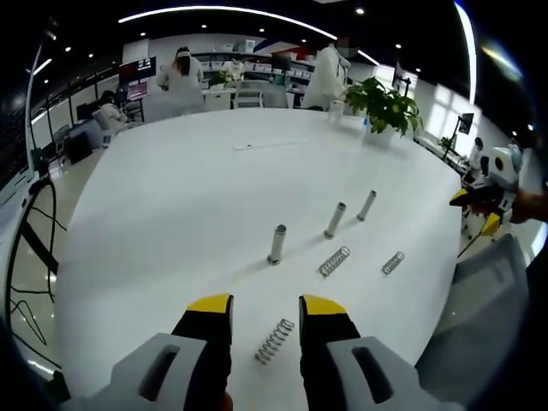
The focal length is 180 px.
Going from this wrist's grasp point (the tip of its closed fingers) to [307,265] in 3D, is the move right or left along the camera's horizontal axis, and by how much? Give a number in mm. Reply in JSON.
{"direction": "right", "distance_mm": 45}

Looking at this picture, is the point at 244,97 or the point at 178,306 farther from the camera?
the point at 244,97

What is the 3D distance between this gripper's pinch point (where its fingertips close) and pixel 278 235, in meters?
0.076

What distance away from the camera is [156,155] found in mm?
415

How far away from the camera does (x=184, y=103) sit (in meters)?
0.942

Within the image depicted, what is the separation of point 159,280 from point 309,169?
37.5 centimetres

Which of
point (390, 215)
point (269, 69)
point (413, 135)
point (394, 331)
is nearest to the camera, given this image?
point (394, 331)

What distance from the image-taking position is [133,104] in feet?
8.442

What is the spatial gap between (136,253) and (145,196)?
0.444 ft

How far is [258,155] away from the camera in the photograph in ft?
1.444

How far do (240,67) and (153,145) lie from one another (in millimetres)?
4239

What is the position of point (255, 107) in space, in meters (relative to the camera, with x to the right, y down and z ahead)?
(-0.221, -1.695, 2.533)

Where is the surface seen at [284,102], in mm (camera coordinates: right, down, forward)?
(209, -1527, 2144)

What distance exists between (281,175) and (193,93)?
43.87 inches

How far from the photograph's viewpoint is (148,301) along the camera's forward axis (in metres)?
0.154

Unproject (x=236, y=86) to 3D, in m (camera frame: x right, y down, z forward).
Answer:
(-0.515, -1.999, 2.318)

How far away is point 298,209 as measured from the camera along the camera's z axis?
0.297 meters

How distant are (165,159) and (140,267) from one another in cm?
31.6

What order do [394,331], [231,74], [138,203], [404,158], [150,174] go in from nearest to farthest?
1. [394,331]
2. [138,203]
3. [150,174]
4. [404,158]
5. [231,74]

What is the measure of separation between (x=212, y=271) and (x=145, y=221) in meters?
0.150

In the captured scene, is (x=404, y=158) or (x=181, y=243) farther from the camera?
(x=404, y=158)

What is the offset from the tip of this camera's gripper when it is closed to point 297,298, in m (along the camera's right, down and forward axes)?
(0.028, 0.035, 0.069)

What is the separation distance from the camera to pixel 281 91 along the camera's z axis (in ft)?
7.036

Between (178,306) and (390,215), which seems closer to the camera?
(178,306)

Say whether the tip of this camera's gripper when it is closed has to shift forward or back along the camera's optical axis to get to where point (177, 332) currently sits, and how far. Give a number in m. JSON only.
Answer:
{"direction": "back", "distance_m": 0.054}

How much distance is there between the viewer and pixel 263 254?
0.224 m

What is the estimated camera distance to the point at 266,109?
990 mm
